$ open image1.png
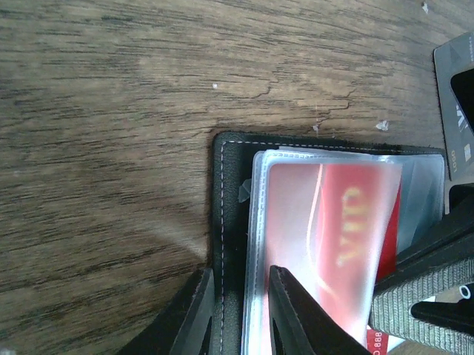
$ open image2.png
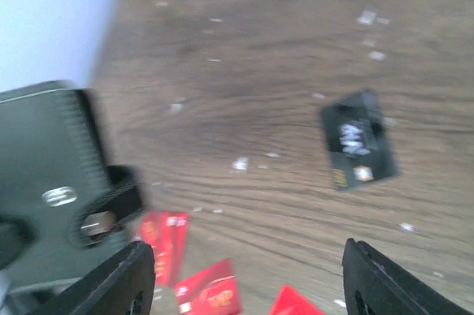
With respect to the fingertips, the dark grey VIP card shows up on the right side of the frame.
